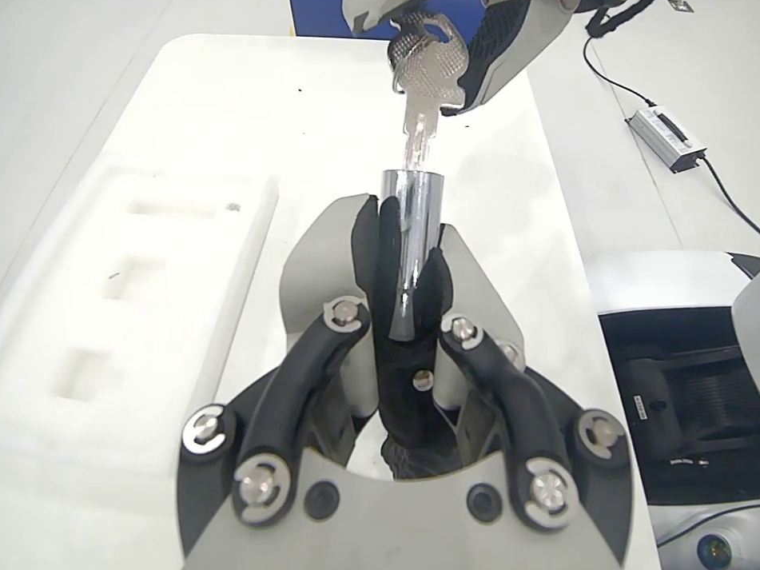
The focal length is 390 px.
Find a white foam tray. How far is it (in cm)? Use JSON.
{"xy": [113, 332], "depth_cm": 33.3}
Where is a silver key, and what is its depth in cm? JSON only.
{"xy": [429, 65], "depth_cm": 11.2}
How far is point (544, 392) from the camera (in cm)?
8.2
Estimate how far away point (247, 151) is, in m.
0.498
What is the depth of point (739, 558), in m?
0.464
